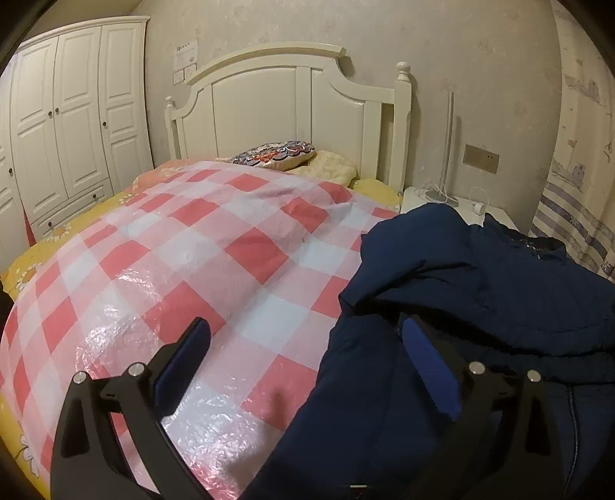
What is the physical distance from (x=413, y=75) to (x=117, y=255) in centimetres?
112.7

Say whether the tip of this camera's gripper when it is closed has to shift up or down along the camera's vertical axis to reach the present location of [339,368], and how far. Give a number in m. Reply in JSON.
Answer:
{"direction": "down", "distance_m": 0.045}

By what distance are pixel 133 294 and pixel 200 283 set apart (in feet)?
0.22

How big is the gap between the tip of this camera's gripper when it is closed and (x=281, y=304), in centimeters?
10.0

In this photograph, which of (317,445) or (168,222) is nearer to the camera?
(317,445)

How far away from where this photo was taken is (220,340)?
0.18 meters

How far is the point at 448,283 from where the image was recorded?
0.533 feet

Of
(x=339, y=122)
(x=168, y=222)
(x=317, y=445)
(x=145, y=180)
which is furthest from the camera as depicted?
(x=145, y=180)

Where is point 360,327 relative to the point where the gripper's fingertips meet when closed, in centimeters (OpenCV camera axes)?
(4.2, 2.4, 4.4)

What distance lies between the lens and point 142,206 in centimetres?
31.6

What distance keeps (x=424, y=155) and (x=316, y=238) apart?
0.87 m

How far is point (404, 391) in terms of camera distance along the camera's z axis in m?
0.13

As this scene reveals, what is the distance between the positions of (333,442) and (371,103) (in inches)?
41.92

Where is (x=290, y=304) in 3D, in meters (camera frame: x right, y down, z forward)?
(-0.015, 0.050, 0.227)

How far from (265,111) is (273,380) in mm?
1218

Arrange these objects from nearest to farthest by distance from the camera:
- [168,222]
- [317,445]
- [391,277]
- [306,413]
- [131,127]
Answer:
1. [317,445]
2. [306,413]
3. [391,277]
4. [168,222]
5. [131,127]

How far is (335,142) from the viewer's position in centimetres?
100.1

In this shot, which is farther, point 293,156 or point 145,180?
point 145,180

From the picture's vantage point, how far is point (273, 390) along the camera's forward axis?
6.05 inches

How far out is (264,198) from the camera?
0.33m

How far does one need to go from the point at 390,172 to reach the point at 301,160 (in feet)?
1.32

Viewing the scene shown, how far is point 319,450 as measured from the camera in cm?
9.9

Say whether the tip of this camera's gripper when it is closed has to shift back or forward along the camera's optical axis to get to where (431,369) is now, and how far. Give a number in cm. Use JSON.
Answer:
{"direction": "back", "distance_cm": 5.5}

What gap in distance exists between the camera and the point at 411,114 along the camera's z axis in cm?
81.9

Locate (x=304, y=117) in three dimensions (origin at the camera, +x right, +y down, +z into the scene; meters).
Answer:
(-0.007, -0.635, 0.988)

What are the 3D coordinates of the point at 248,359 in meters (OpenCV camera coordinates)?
(-0.047, 0.086, 0.175)

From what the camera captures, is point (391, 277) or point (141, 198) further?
point (141, 198)
